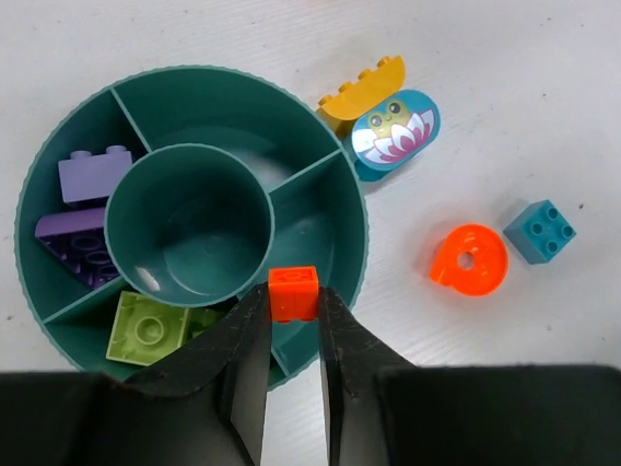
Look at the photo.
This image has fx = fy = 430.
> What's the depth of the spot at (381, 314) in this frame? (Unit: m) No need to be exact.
Approx. 0.28 m.
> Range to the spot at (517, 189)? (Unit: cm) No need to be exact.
Approx. 31 cm.
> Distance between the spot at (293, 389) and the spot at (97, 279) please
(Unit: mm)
Approx. 136 mm.
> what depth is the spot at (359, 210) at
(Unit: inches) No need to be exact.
Approx. 8 in.
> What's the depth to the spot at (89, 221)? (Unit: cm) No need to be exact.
Approx. 18 cm.
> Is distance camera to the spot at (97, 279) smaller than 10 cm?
No.
